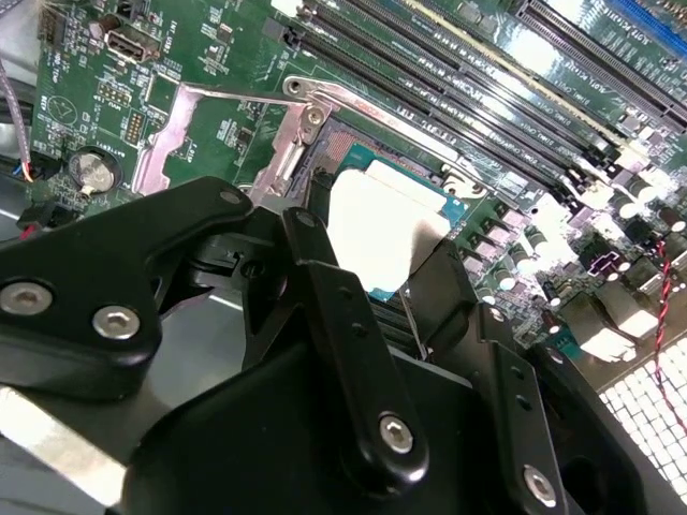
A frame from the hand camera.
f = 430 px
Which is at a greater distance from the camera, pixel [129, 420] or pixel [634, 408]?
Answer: pixel [634, 408]
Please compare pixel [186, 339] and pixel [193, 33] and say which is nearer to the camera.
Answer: pixel [193, 33]
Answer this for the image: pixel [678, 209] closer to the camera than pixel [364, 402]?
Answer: No
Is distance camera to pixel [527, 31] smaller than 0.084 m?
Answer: No
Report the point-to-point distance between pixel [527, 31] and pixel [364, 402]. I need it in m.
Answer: 0.157
